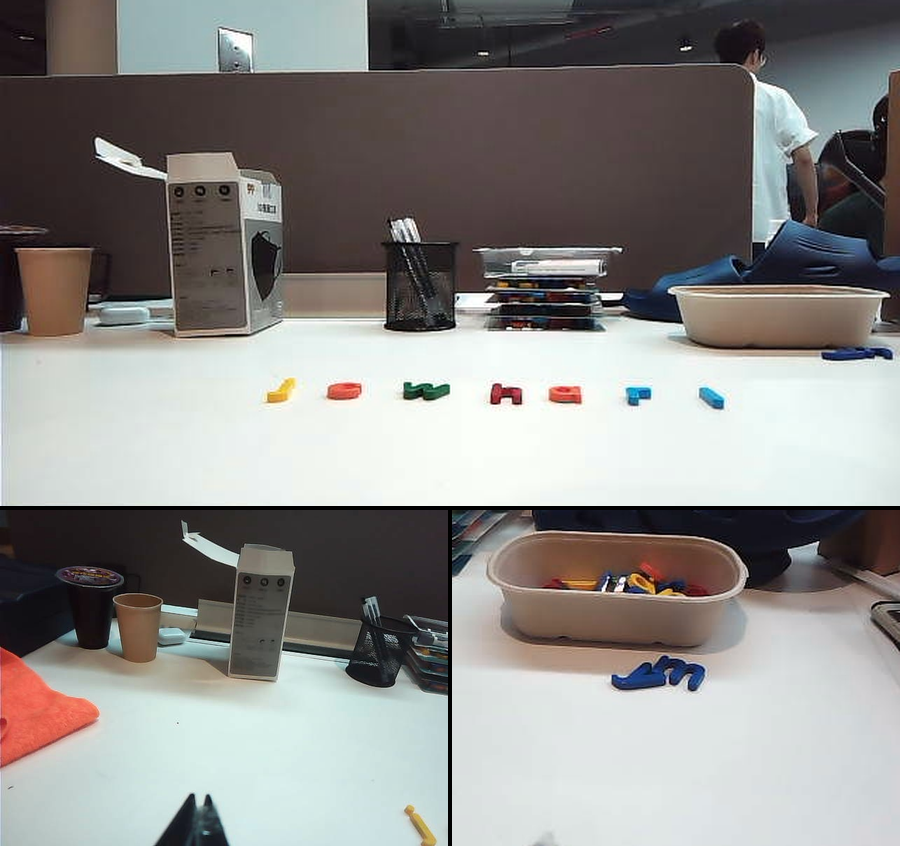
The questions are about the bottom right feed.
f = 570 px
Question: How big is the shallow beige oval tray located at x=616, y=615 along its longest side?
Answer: It comes to about 17.2 centimetres.

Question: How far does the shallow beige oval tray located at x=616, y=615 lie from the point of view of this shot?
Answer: About 39.7 centimetres.

